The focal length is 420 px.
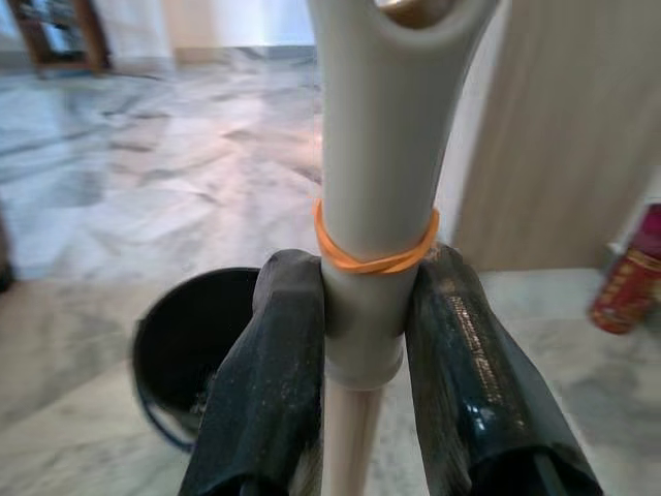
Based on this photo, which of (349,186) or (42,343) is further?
(42,343)

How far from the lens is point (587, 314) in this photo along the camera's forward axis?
1.03 meters

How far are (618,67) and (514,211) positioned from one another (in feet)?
1.14

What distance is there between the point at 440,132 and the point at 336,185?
0.060ft

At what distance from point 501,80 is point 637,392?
0.70m

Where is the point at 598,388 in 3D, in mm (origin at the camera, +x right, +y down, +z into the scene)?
(556, 299, 885)

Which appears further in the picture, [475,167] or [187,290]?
[475,167]

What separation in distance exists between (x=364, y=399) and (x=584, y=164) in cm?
100.8

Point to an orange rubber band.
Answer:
[374,267]

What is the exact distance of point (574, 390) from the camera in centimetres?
88.0

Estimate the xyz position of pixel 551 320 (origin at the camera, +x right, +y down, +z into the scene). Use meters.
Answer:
(0.523, 0.180, 1.017)

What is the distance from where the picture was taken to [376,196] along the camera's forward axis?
0.07 metres

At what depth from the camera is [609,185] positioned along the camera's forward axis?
0.97 meters

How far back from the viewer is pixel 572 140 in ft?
2.92

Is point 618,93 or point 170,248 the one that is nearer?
point 618,93

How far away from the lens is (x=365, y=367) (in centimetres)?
10.1

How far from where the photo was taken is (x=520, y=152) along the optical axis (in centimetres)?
90.3

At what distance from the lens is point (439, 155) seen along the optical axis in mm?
68
